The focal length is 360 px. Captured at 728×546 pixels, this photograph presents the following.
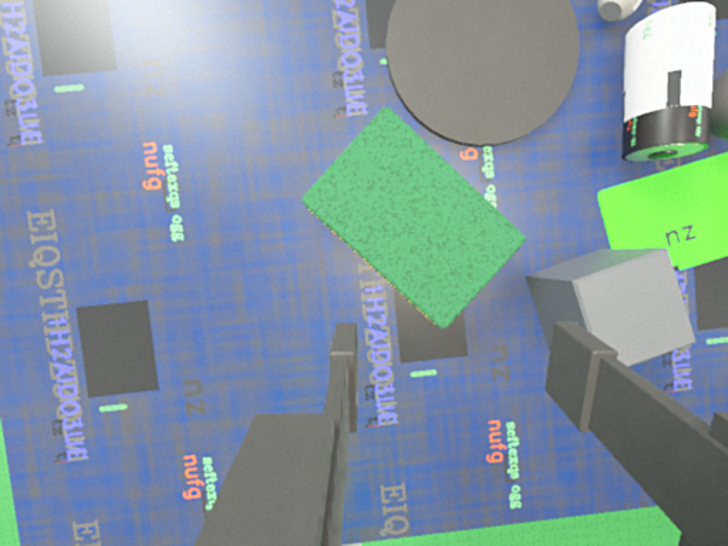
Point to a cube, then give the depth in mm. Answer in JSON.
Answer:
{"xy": [616, 300], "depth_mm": 151}

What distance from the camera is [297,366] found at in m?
0.19

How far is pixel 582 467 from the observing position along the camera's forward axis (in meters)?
0.20

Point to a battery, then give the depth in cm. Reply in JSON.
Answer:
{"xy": [668, 84], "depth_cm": 16.2}

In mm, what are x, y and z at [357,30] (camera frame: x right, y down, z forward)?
(-3, -126, 185)

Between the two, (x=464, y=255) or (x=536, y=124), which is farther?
(x=536, y=124)

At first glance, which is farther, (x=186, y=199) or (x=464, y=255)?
(x=186, y=199)

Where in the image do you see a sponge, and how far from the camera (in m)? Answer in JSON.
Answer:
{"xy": [413, 218], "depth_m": 0.160}

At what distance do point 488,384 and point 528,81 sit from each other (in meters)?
0.16

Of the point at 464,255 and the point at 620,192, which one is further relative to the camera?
the point at 620,192

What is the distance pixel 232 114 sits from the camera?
185mm

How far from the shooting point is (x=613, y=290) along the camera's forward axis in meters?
0.15

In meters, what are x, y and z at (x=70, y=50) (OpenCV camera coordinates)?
(-0.148, -0.113, 0.181)

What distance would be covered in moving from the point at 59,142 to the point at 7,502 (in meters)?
1.55

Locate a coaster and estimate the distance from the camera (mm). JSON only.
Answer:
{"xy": [482, 64], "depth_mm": 184}

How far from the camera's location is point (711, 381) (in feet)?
0.66

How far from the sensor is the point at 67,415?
189 mm

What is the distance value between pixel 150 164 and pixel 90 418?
5.43 inches

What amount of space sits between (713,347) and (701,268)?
0.04 m

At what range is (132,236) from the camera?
18.6cm

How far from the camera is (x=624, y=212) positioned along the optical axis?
0.19 m

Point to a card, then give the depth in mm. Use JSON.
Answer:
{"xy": [673, 212], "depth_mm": 194}
